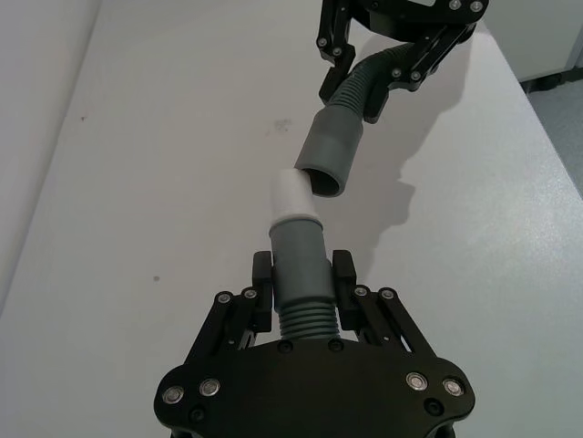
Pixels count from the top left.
### I'd like to know which is nearer the camera: the spot at (142, 103) or the spot at (66, 276).
A) the spot at (142, 103)
B) the spot at (66, 276)
B

### Give me the range from the camera to the cuff at (330, 153).
A) 10.8 centimetres
B) 16.5 centimetres
B

### Compute the norm of the vector from the spot at (575, 107) to the cuff at (330, 153).
A) 960.0 centimetres
B) 115.4 centimetres
C) 473.7 centimetres
D) 233.8 centimetres
B

### I want to know how far the spot at (575, 107) is from the camera.
A) 97.9 centimetres
B) 184.6 centimetres
C) 27.5 centimetres
D) 51.9 centimetres
A

